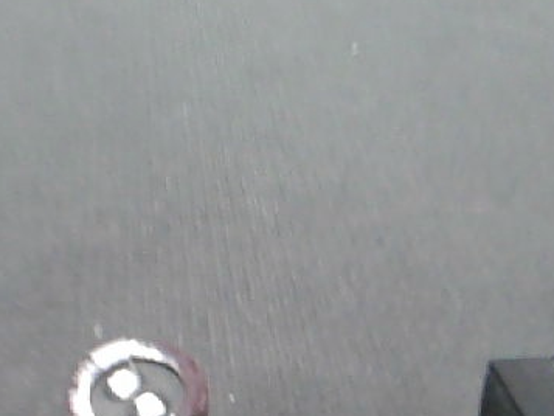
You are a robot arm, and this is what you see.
Is the camera closer to the spot at pixel (317,300) than to the spot at pixel (419,50)? (yes/no) -> Yes.
Report the depth value at the spot at pixel (224,218). Answer in metres. -> 0.274 metres.
Farther one, the spot at pixel (509,154) or the spot at pixel (342,249)? -> The spot at pixel (509,154).
In the actual world, the spot at pixel (511,92) is how far from the spot at pixel (224,218) in metres? -> 0.163 metres.
